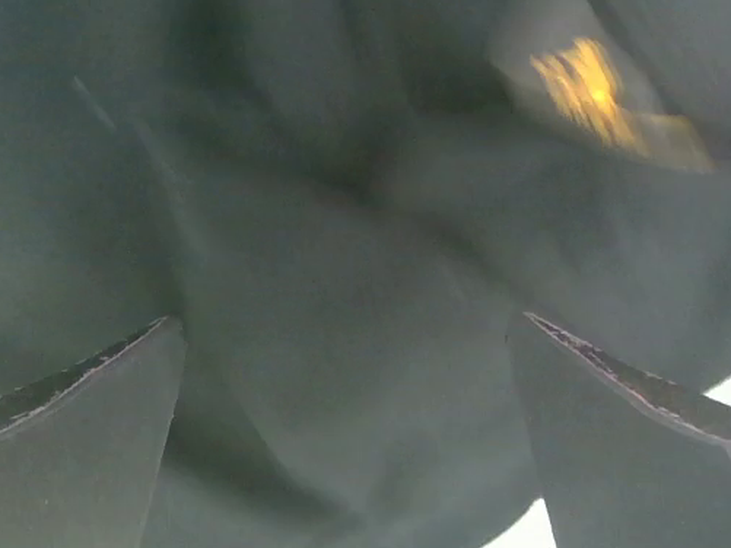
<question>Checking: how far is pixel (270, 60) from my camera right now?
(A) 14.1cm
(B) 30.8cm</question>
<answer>A</answer>
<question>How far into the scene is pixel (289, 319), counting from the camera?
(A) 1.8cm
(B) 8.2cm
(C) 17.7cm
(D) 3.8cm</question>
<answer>C</answer>
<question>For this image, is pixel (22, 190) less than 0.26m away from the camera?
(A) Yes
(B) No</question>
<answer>A</answer>
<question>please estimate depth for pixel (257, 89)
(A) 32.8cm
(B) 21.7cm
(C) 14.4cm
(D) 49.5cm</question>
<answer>C</answer>
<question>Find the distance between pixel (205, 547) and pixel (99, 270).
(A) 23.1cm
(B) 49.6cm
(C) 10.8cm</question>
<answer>C</answer>
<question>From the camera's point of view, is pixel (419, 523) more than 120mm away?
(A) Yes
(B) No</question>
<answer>A</answer>
